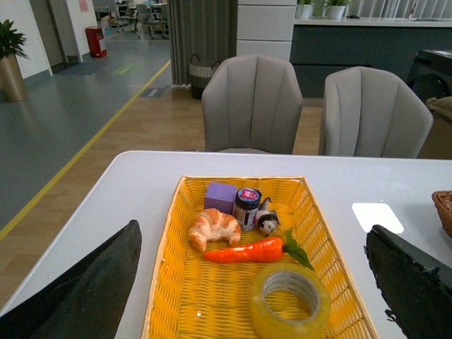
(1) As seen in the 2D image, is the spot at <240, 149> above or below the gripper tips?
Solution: In the 2D image, the spot at <240, 149> is above the gripper tips.
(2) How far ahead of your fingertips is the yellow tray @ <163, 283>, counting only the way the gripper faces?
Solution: Approximately 7.5in.
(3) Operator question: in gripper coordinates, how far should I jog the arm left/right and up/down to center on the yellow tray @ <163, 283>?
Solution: You'd move 3.8in left and 10.5in down.
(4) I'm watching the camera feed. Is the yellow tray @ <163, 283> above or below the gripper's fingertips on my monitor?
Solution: In the picture, the yellow tray @ <163, 283> is below the gripper's fingertips.
